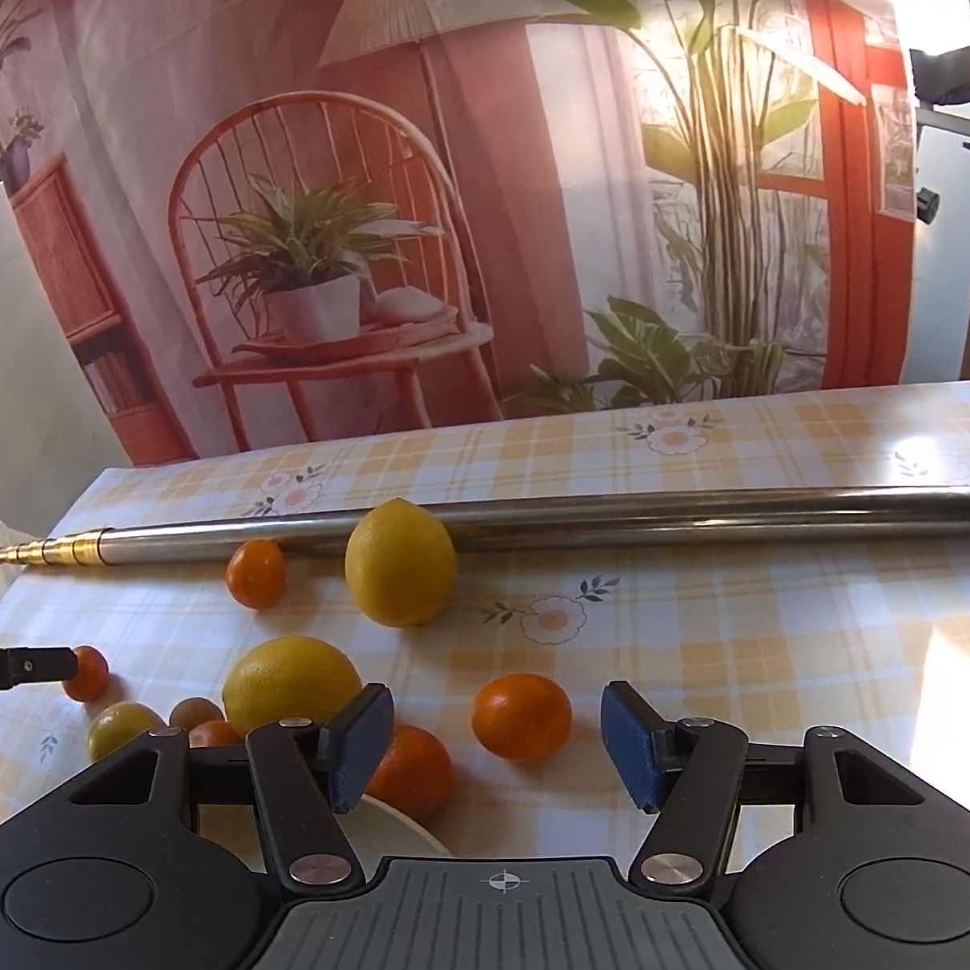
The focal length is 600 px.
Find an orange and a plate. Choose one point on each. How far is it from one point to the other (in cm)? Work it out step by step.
Orange: at (522, 715), depth ≈ 21.4 cm
Plate: at (375, 830), depth ≈ 19.7 cm
Difference in the image plane ≈ 6.7 cm
Depth difference = 21.4 − 19.7 = 1.7 cm
Straight-line distance = √(difference in the image plane² + depth difference²) = √(6.7² + 1.7²) = 6.9 cm
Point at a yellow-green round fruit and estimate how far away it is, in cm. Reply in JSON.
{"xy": [118, 722], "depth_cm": 22.9}
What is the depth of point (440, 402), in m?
0.756
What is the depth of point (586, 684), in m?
0.253
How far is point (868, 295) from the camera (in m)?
0.512
